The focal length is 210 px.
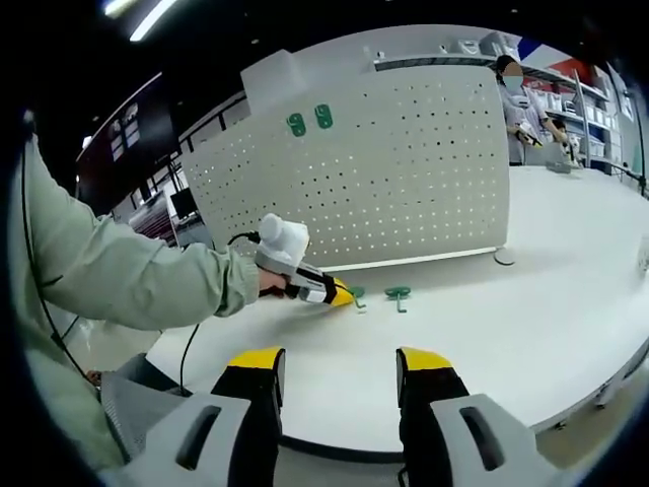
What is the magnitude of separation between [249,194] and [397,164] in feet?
1.00

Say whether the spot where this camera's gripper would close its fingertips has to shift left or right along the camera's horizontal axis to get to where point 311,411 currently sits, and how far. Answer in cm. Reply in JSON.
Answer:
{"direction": "left", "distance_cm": 4.3}

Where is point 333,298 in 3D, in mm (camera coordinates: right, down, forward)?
(-7, 79, 339)

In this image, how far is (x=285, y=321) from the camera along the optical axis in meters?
0.38

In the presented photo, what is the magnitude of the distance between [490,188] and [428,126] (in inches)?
6.34

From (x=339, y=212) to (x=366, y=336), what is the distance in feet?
0.75

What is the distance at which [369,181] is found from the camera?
0.36 metres

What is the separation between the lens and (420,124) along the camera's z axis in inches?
11.39

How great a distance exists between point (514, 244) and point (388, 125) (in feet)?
1.22

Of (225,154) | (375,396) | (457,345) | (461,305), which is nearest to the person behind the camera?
(375,396)

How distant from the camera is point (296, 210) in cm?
42.3

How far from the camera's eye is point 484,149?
0.28 metres

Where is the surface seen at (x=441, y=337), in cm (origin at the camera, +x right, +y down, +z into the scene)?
(14.5, 12.2, 25.7)

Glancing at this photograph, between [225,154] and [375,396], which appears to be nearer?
[375,396]

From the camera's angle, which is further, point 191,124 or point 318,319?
point 191,124

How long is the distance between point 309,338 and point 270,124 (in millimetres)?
385

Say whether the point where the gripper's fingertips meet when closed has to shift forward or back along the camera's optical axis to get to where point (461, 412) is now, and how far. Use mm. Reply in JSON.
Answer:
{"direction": "back", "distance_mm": 82}

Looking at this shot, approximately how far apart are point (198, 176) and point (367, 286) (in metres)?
0.47

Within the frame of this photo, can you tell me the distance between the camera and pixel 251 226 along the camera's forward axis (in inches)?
18.44

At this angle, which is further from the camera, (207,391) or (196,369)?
(196,369)

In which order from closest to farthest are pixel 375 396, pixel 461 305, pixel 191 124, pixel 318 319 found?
pixel 375 396 < pixel 461 305 < pixel 318 319 < pixel 191 124

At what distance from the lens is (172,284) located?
0.20m

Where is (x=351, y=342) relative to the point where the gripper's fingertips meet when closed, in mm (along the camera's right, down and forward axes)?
(9, 82, 171)

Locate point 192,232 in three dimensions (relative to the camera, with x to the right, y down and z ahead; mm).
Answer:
(-1805, -210, 2224)

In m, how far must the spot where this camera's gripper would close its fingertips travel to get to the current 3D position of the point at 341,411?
0.16

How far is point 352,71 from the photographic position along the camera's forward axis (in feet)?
6.58

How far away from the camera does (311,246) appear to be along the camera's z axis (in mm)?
460
